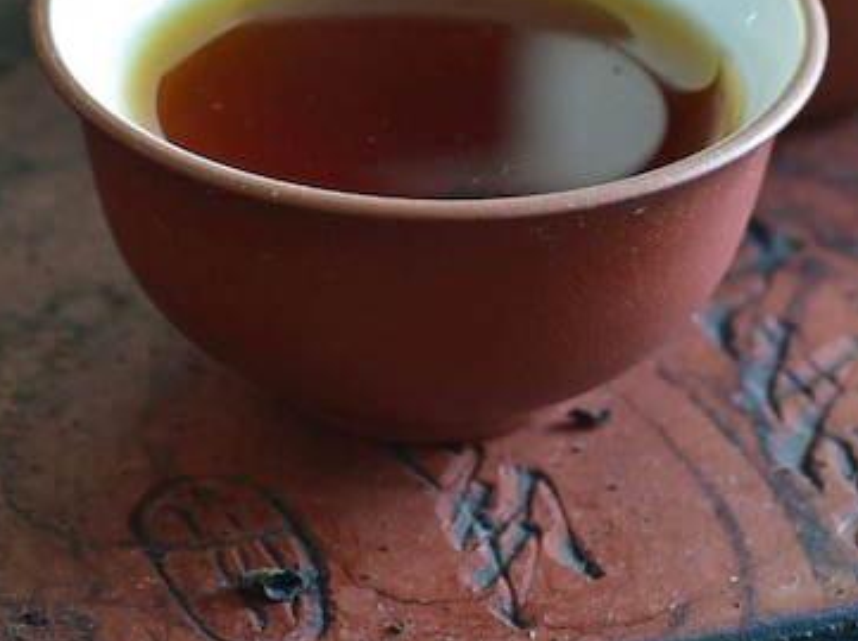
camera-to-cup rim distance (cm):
30
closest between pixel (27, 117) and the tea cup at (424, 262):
tea cup at (424, 262)
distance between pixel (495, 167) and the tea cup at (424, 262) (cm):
3
